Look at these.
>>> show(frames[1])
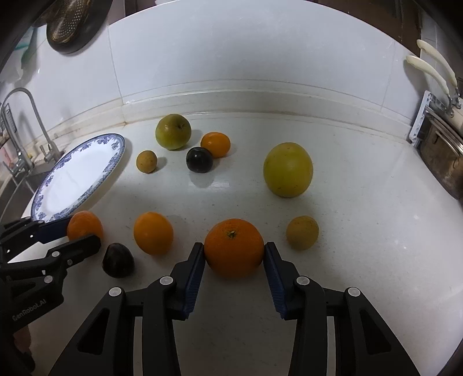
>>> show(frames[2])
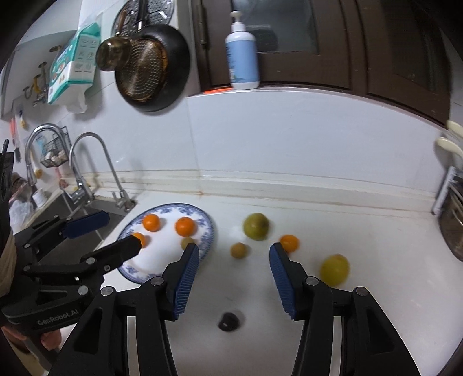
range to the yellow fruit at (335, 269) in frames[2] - 20.8 cm.
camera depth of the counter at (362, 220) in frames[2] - 32.3 cm.
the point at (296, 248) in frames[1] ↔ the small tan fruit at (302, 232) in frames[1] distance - 1.6 cm.
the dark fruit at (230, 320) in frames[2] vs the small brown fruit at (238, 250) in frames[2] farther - The small brown fruit.
